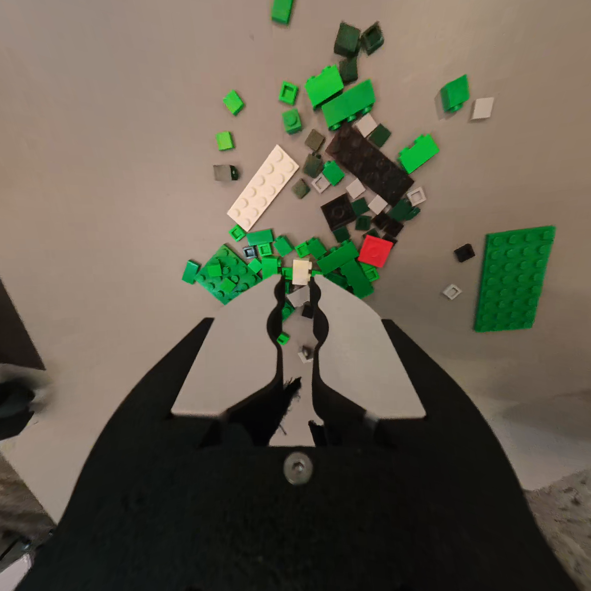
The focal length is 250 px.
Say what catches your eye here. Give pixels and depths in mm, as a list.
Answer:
- grey worktop [112, 160]: 147 mm
- green square plate [227, 276]: 164 mm
- red square tile [375, 251]: 147 mm
- long white plate [263, 187]: 141 mm
- big green baseplate [515, 278]: 146 mm
- small cream brick [301, 271]: 154 mm

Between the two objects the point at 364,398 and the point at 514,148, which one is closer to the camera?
the point at 364,398

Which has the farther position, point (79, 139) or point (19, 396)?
point (19, 396)

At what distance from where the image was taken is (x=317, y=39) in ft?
0.380

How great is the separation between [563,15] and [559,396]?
0.219 meters

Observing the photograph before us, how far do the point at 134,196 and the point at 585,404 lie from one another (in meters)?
0.342

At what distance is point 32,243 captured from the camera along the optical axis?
174 mm

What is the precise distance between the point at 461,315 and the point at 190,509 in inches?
6.93

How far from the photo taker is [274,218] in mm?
151

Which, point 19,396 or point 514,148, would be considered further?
point 19,396

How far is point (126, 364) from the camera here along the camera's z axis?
0.696 feet

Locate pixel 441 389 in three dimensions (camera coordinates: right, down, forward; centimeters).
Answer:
(4.1, 2.6, 7.0)

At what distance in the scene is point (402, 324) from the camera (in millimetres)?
170

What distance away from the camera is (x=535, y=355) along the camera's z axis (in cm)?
16.9

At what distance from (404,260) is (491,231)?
0.159 feet

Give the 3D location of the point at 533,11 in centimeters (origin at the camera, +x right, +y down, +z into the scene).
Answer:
(10.0, -12.0, 10.5)

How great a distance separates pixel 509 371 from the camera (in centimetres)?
17.6

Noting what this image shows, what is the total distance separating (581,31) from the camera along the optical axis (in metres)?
0.105
